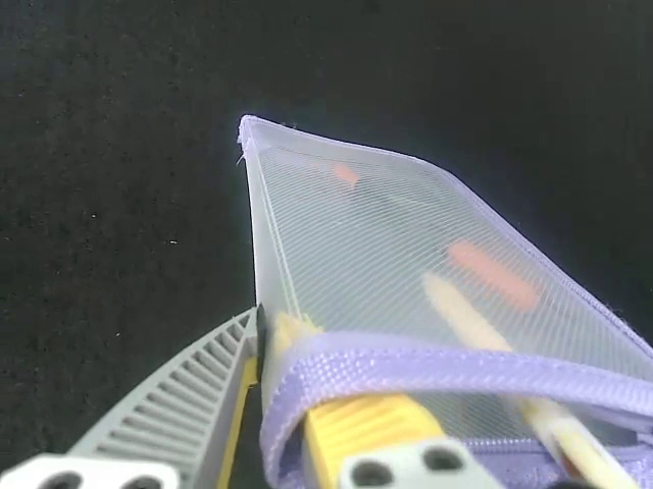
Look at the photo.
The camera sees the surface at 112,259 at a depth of 26.3 cm.
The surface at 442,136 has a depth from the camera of 29.2 cm.
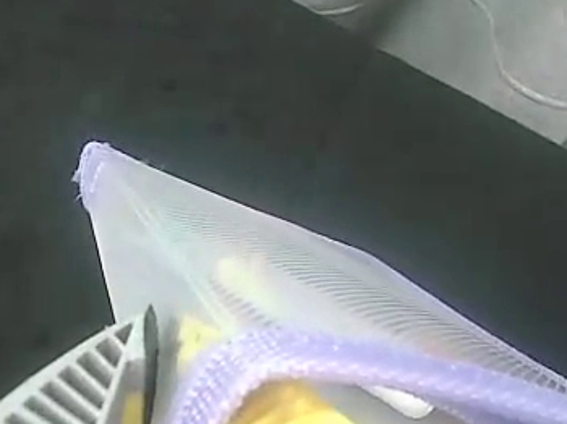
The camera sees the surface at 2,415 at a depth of 10.0 cm.
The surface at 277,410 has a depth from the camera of 10.5 cm.
